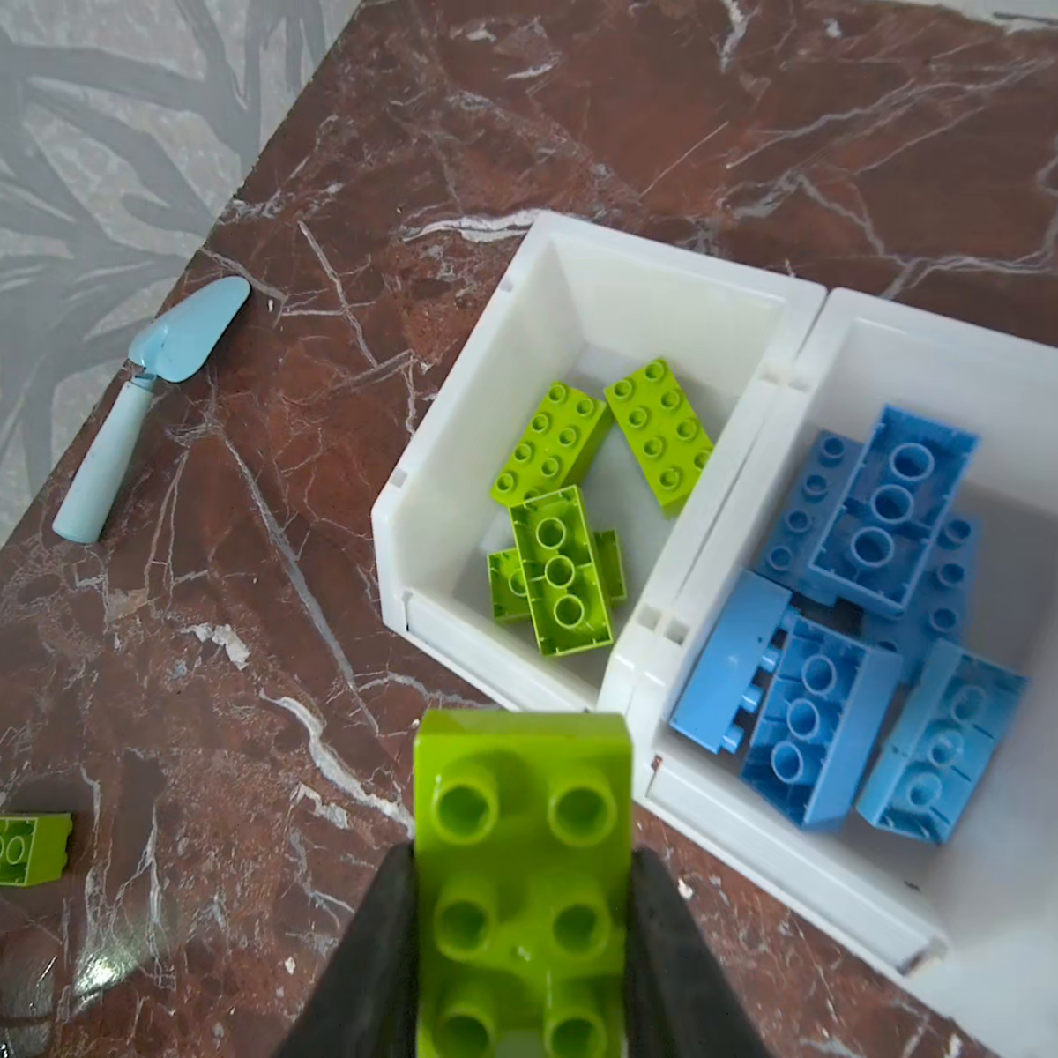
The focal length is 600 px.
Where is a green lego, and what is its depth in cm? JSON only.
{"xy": [645, 398], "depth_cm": 27.9}
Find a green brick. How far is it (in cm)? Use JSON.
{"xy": [551, 457], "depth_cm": 28.1}
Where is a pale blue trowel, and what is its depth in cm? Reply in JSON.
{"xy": [175, 343], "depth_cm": 38.8}
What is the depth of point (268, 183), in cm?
44.4
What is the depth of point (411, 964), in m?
0.082
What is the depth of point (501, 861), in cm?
8.5
